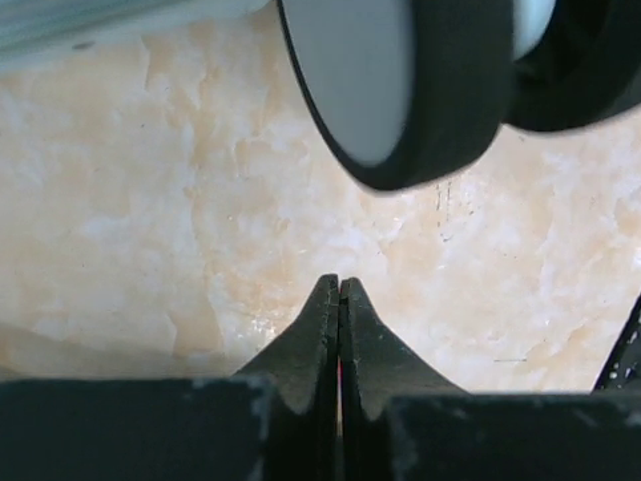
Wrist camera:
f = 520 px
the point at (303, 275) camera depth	11 in
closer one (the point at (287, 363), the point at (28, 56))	the point at (287, 363)
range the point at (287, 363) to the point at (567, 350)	11 in
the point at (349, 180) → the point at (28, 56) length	7 in
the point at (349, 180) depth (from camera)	11 in
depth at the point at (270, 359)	4 in
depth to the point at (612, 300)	12 in
